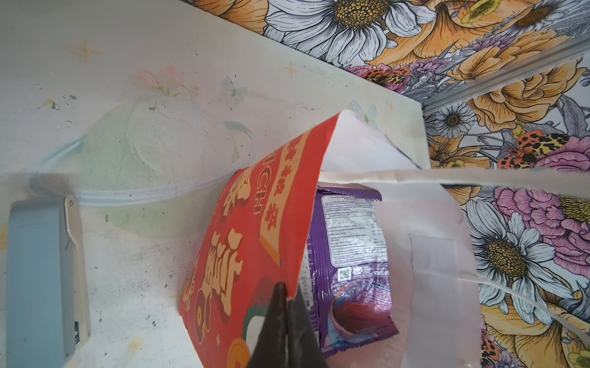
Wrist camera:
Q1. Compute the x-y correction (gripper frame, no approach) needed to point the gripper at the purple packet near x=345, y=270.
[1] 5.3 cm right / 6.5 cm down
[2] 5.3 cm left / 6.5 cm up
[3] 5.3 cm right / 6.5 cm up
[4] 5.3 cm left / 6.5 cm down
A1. 1

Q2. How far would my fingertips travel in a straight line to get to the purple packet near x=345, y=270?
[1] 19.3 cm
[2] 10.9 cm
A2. 2

